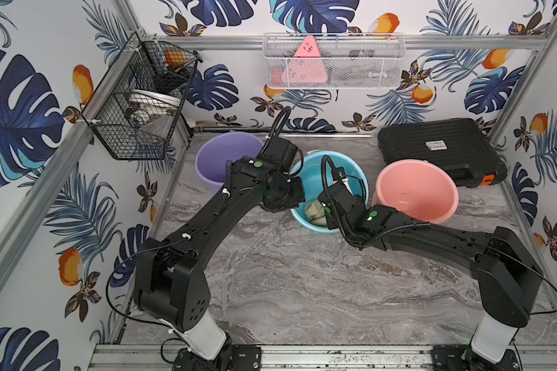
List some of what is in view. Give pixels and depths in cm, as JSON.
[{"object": "pink triangular item", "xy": [307, 67], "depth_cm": 89.0}, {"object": "black wire basket", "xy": [135, 112], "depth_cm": 85.0}, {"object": "black plastic tool case", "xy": [463, 147], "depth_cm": 111.5}]
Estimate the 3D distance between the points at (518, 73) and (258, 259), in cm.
101.8
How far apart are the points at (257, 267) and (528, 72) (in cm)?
102.6
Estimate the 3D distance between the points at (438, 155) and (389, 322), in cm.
57.2
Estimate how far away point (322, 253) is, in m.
0.941
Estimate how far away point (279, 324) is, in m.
0.823
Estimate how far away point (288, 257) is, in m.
0.936
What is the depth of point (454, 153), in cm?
109.3
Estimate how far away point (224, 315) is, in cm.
83.5
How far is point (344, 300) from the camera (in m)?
0.859
